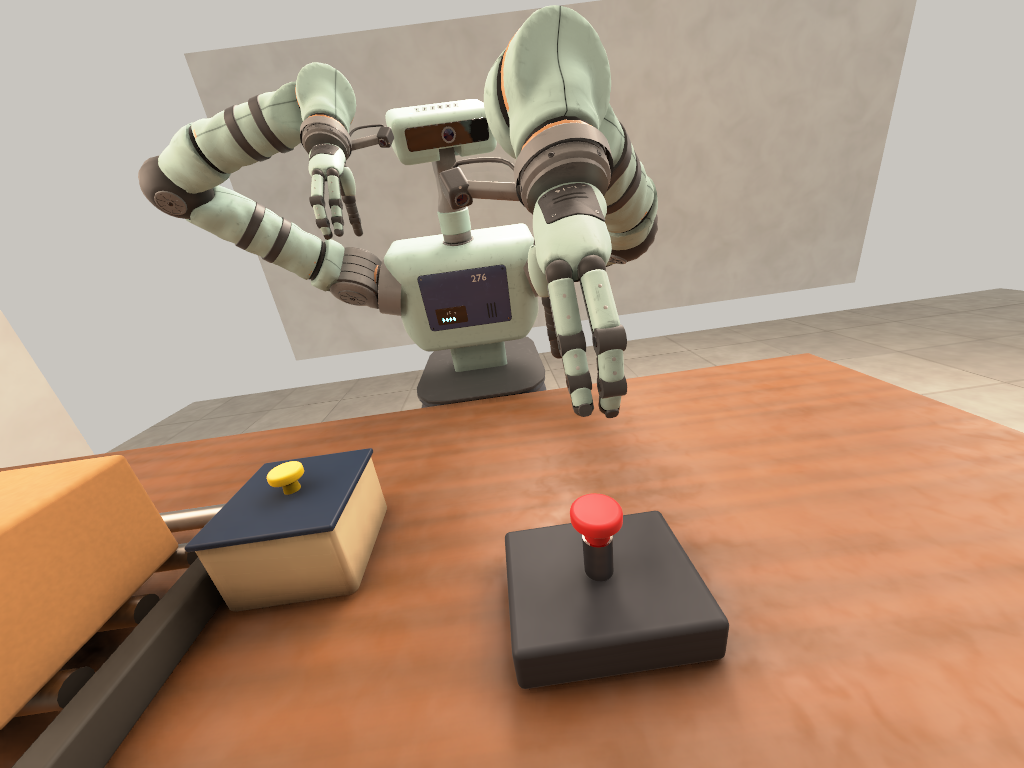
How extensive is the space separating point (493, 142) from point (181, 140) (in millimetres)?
468

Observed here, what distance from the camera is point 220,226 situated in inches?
24.67

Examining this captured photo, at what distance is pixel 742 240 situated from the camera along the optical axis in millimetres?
4385

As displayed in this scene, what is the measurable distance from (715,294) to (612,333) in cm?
517.8

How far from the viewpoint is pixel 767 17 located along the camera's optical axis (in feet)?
11.86

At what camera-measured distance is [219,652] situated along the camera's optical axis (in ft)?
1.19

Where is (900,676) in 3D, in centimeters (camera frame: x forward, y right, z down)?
(27.7, 28.8, 21.7)

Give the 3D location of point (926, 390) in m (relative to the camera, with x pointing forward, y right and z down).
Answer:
(2.135, 2.371, 0.037)

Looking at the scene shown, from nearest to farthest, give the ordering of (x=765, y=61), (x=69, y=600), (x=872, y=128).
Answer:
(x=69, y=600), (x=765, y=61), (x=872, y=128)

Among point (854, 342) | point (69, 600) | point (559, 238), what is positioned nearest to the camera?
point (559, 238)

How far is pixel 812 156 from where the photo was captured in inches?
161.40

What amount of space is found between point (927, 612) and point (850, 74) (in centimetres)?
579.5

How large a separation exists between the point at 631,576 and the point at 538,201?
1.030ft

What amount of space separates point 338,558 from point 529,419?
41.3 centimetres

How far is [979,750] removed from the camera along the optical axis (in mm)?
237

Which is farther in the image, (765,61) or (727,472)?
(765,61)

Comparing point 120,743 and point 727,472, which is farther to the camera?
point 727,472

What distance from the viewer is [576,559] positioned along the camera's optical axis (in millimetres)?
354

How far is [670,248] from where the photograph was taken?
4365mm

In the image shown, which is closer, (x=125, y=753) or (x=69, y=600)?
(x=125, y=753)

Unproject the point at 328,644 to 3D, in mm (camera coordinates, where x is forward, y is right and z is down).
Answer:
(355, -174, 248)

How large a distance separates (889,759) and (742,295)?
528.9 cm

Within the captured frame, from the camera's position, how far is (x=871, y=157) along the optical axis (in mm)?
4143
